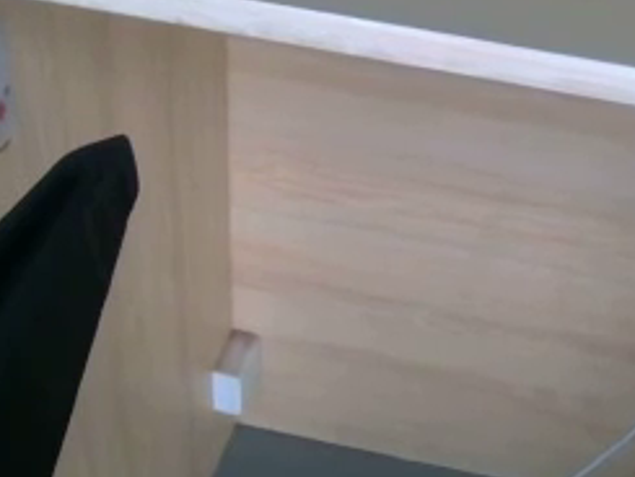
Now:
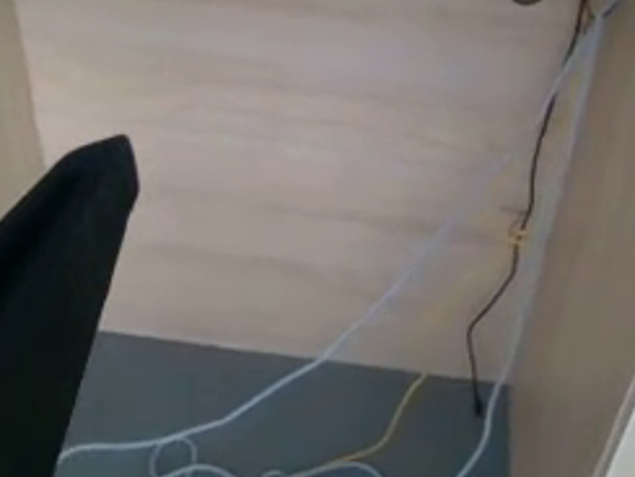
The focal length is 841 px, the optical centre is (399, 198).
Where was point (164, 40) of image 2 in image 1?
[394, 144]
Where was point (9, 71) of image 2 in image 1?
[217, 169]
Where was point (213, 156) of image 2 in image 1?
[424, 267]
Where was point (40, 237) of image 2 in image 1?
on the gripper
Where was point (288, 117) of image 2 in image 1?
[520, 234]
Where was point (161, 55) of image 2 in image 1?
[387, 160]
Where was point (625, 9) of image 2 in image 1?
out of view
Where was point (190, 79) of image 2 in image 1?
[415, 186]
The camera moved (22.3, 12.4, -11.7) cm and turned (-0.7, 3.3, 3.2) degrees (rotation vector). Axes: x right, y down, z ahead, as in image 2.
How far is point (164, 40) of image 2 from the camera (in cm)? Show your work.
In image 1: (394, 144)
Lens distortion: small
With the camera's turn undone = (394, 144) rotated by (0.7, -3.3, -3.2) degrees = (342, 135)
Parallax in x = 342 − 164 = 178 px
Pixels from centre = 342 − 399 = -57 px
Depth = (focal length × move right − pixels from centre × move ahead) ÷ parallax = (841 × 22.3 − (-57) × (-11.7)) ÷ 178 = (18754.3 − 666.9) ÷ 178 = 18087.4 ÷ 178 = 101.6 cm
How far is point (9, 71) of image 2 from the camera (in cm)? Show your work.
In image 1: (217, 169)
Lens distortion: small
With the camera's turn undone = (217, 169) rotated by (0.7, -3.3, -3.2) degrees = (164, 170)
Parallax in x = 164 − 9 = 155 px
Pixels from centre = 164 − 399 = -235 px
Depth = (focal length × move right − pixels from centre × move ahead) ÷ parallax = (841 × 22.3 − (-235) × (-11.7)) ÷ 155 = (18754.3 − 2749.5) ÷ 155 = 16004.8 ÷ 155 = 103.3 cm
